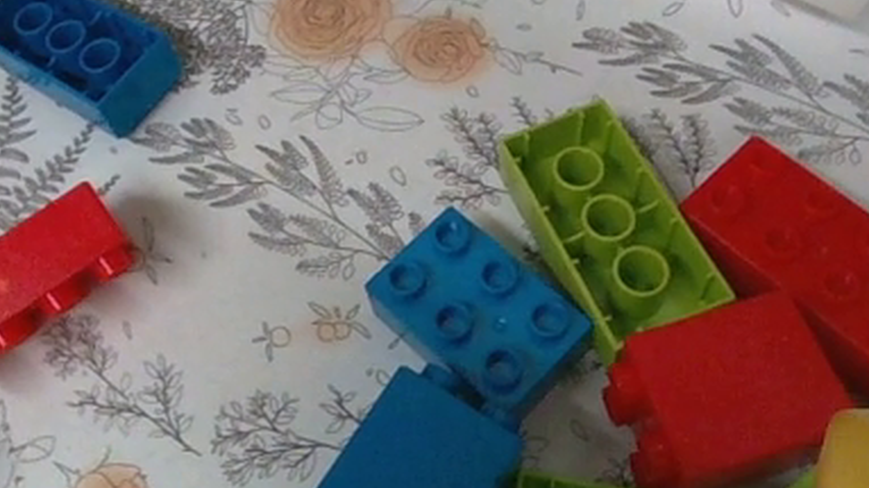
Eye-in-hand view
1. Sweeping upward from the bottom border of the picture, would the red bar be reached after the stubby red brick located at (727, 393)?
Yes.
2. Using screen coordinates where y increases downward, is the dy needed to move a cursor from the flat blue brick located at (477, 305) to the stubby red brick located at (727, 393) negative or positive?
Positive.
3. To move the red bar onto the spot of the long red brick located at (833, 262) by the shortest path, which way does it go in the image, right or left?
Right.
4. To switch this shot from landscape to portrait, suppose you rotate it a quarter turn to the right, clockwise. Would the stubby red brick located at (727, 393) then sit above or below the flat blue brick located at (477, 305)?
Below.
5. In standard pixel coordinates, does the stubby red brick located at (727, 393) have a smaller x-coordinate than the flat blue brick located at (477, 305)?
No.
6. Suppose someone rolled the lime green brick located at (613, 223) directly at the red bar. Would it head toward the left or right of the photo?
Left.
